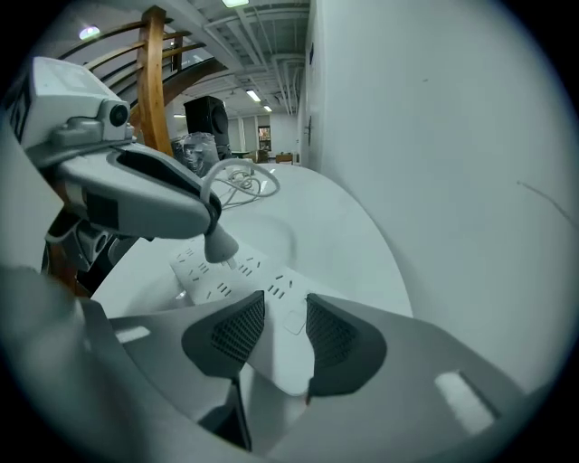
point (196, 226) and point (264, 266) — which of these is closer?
point (196, 226)

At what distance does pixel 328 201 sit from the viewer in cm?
33.7

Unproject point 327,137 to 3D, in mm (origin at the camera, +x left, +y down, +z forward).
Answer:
(-202, -451, 592)

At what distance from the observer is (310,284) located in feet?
0.43

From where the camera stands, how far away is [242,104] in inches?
131.70

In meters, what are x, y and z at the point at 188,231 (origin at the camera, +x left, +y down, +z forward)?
(0.056, 0.002, 0.069)

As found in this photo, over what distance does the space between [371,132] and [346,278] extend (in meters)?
0.30

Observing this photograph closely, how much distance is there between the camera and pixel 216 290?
13.0 cm

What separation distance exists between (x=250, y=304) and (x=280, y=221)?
195 mm

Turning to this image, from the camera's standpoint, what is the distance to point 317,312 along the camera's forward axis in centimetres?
9.1

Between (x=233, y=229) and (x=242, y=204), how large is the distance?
103 mm

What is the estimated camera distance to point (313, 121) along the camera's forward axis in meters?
1.06

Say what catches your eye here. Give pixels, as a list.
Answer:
- plug [221,243]
- strip [281,348]

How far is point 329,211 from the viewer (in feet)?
0.97

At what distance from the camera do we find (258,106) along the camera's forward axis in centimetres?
358.9

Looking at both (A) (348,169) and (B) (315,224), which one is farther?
(A) (348,169)

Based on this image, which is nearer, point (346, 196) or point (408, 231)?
point (408, 231)

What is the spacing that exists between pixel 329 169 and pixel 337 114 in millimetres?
244
